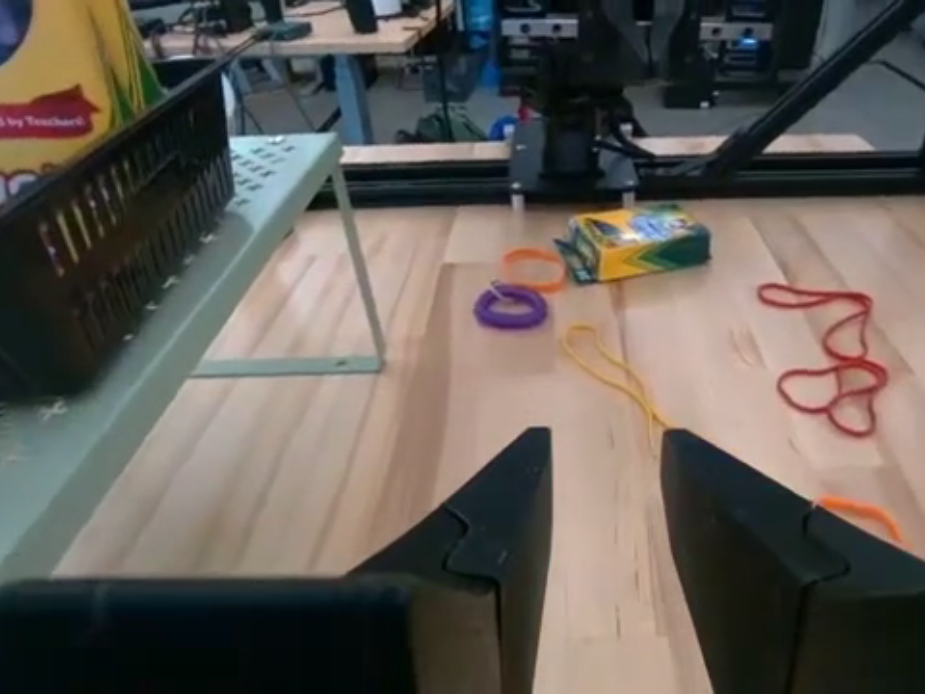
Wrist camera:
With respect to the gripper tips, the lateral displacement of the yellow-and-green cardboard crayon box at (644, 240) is 0.062 m to the right.
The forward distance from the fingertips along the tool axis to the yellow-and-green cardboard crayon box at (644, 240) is 0.405 m.
